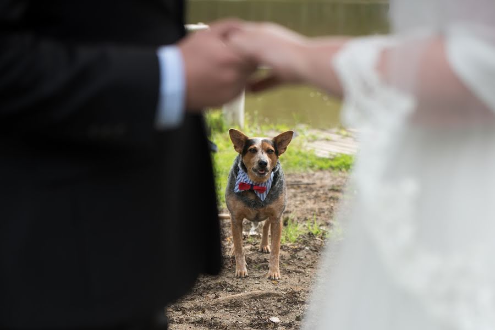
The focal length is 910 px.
Is the dog @ 257,194 set back farther from the camera than point 462,116?
yes
Is the white shirt cuff @ 170,87 set back farther from the camera than the fallen branch @ 245,297?
no
From this vantage point, how far off is point 205,208?
about 1.58 m
What is the Euclidean distance between the dog @ 257,194 and point 205,208?
about 1.75 m
Depth estimate for point 289,53, please.
about 1.42 m
